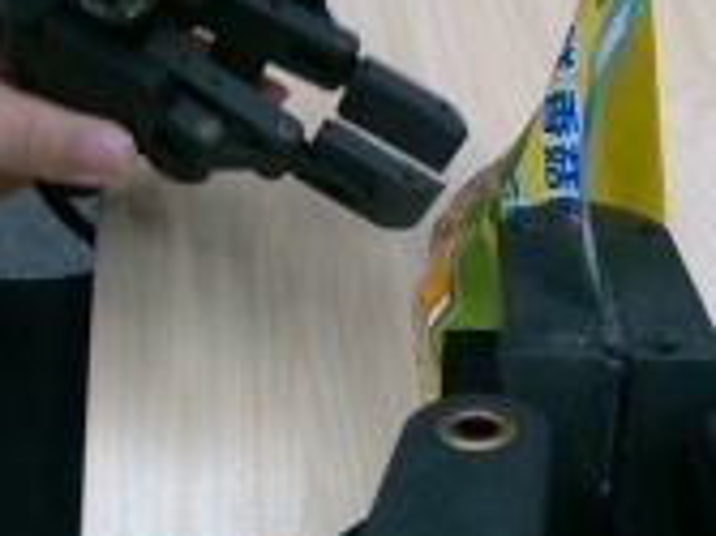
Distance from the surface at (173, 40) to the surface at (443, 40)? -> around 18 cm
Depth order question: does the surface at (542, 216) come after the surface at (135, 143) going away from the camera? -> no
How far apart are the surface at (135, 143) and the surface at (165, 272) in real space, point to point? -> around 9 cm
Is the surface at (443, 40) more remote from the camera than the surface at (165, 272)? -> yes
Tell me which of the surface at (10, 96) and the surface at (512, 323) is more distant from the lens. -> the surface at (10, 96)
